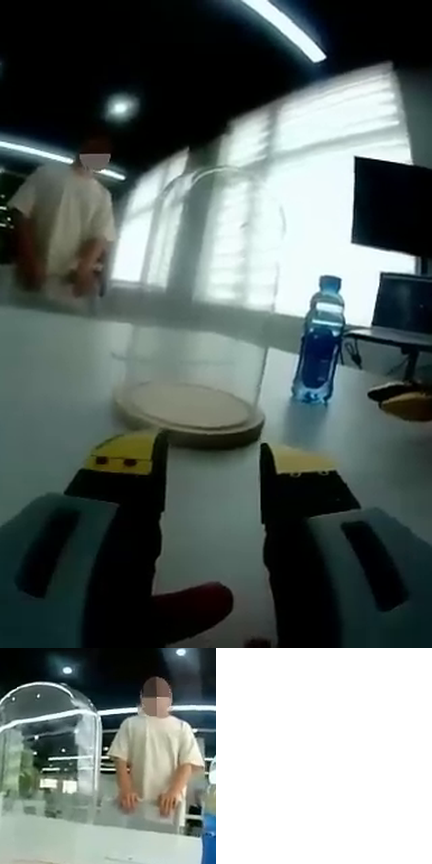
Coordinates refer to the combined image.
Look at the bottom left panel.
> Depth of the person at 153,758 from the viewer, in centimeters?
Maybe 136.7 cm.
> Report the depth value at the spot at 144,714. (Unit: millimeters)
Close to 1488 mm.
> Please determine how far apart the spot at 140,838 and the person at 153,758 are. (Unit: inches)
Around 24.6 in, point to point.
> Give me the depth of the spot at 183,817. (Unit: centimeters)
Roughly 124.7 cm.
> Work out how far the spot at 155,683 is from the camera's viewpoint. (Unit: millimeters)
It's 1496 mm away.
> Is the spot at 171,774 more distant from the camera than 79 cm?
Yes.
